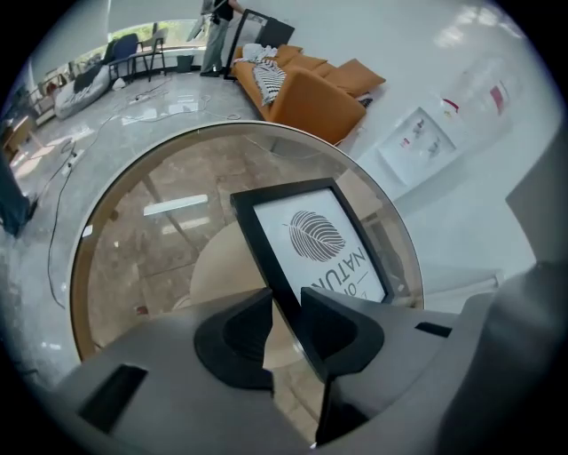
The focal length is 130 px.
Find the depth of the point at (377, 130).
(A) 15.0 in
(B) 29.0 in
(B) 29.0 in
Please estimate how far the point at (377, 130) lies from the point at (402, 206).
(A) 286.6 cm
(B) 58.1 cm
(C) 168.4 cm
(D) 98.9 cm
(B) 58.1 cm
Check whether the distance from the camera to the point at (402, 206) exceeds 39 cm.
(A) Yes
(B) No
(A) Yes
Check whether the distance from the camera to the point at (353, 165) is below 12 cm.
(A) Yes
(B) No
(B) No
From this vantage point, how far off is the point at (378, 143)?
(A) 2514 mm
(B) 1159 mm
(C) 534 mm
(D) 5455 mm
(C) 534 mm
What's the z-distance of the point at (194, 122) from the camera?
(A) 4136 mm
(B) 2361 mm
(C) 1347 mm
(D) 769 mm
(D) 769 mm
